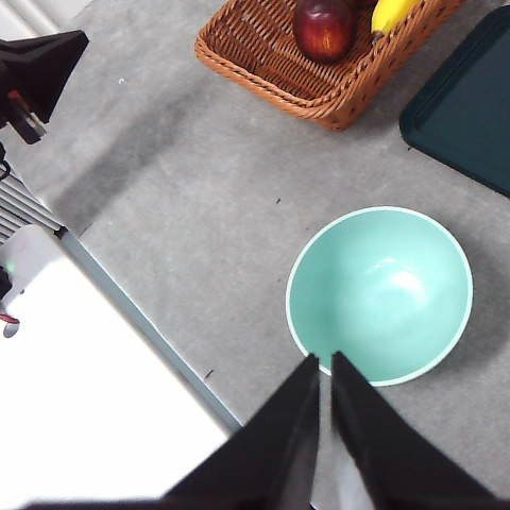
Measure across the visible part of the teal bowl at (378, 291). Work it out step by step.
Real size ≈ 11.7 cm
Edge pixels: (290, 272), (468, 316)
Size in pixels = √((468 - 290)² + (316 - 272)²) = 183 px
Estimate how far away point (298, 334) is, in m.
0.31
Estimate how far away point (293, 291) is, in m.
0.32
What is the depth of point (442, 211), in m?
0.37
